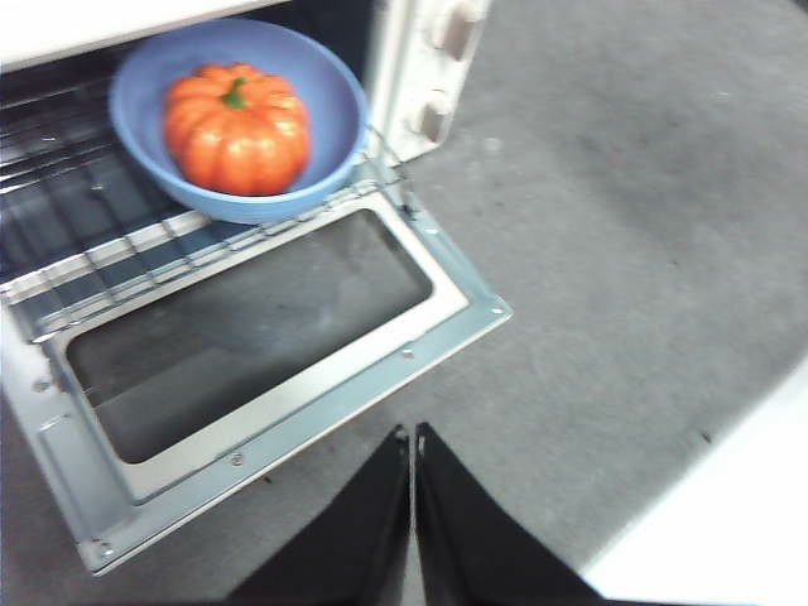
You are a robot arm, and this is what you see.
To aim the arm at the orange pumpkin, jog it 9.6 cm to the left and 5.5 cm up.
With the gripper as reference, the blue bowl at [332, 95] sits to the left.
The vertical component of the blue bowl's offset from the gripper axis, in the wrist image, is 6.7 cm up.
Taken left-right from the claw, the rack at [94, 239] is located 21.3 cm to the left.
